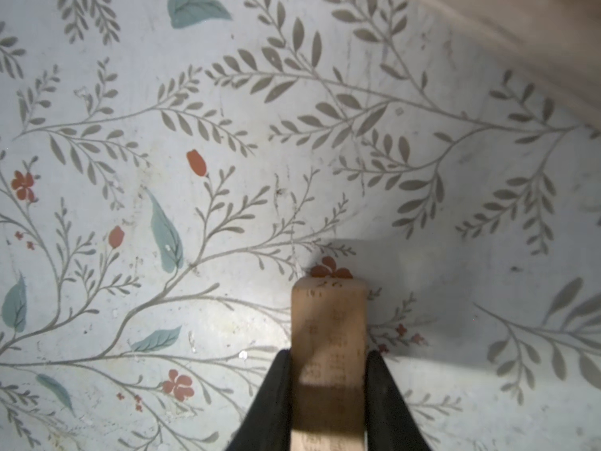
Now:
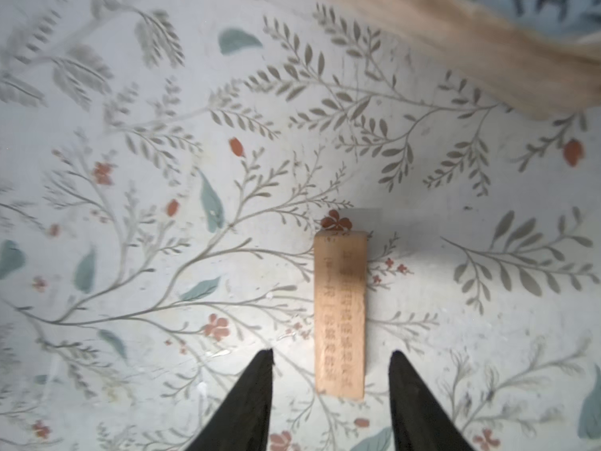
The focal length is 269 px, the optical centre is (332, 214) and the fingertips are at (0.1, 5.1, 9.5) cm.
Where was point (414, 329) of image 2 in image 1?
[428, 412]
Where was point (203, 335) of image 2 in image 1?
[163, 393]
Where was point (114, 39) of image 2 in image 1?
out of view
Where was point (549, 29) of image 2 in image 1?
out of view
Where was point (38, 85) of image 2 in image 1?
out of view
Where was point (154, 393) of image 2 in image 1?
[108, 449]
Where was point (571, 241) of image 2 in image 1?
out of view
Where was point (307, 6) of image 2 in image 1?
out of view
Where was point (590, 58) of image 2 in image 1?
out of view
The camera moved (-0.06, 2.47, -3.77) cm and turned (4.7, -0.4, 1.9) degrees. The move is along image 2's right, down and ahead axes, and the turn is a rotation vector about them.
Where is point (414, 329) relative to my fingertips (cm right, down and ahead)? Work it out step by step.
In image 1: (428, 412)
Lens distortion: small
With the camera's turn undone = (428, 412) rotated by (-4.7, 0.4, -1.9) degrees = (444, 445)
Shift in y = 445 - 329 = 116 px
Pixels from centre = 445 - 214 = 231 px
Depth = (focal length · move down - pixels from centre · move ahead) / shift = (269 · 2.47 - 231 · (-3.77)) / 116 = (664.43 - (-870.87)) / 116 = 1535.3 / 116 = 13.2 cm
Right of the camera ≈ 4.1 cm
Down from the camera ≈ 5.3 cm
Offset = (right, down, depth) - fingertips = (4.1, 5.3, 13.2) - (0.1, 5.1, 9.5) = (4.0, 0.2, 3.7) cm
Is that point where the fingertips would close? no
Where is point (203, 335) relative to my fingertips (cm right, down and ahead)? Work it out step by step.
In image 1: (163, 393)
Lens distortion: small
With the camera's turn undone = (163, 393) rotated by (-4.7, 0.4, -1.9) degrees = (162, 432)
Shift in y = 432 - 335 = 97 px
Pixels from centre = 432 - 214 = 218 px
Depth = (focal length · move down - pixels from centre · move ahead) / shift = (269 · 2.47 - 218 · (-3.77)) / 97 = (664.43 - (-821.86)) / 97 = 1486.29 / 97 = 15.3 cm
Right of the camera ≈ -7.4 cm
Down from the camera ≈ 6.5 cm
Offset = (right, down, depth) - fingertips = (-7.4, 6.5, 15.3) - (0.1, 5.1, 9.5) = (-7.5, 1.4, 5.8) cm
Is that point where the fingertips would close? no
